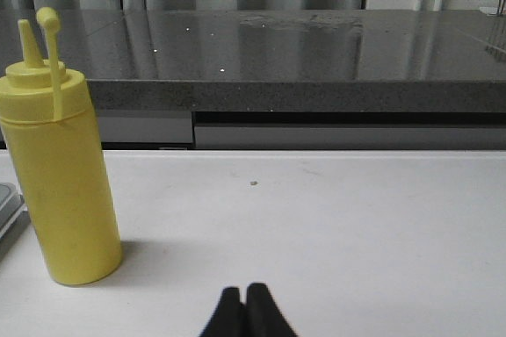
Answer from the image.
> how big is the bottle at [42, 98] lengthwise
Use mm. Roughly is fine. Leave out the unit.
199
